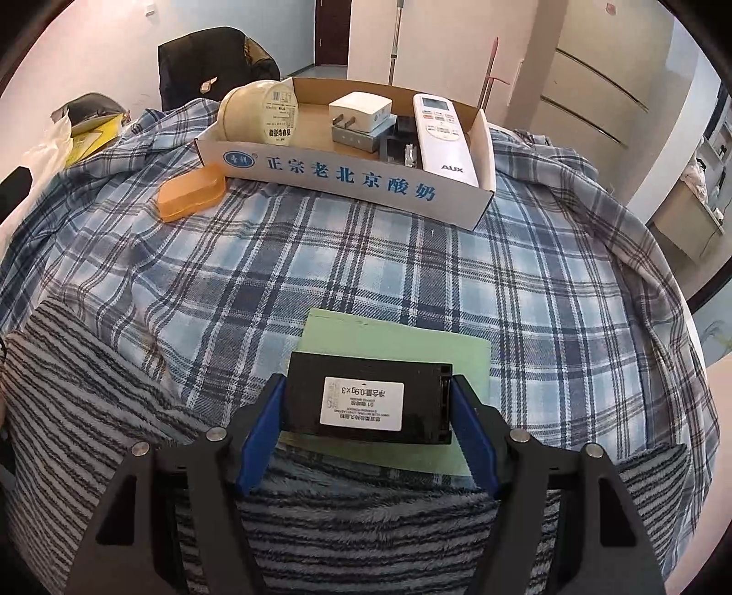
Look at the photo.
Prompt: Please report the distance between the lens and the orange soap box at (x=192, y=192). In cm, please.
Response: 17.4 cm

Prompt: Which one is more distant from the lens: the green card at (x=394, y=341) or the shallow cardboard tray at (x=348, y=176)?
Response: the shallow cardboard tray

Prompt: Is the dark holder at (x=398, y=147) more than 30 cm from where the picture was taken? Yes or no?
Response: no

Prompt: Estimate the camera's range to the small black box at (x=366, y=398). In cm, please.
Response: 10.3 cm

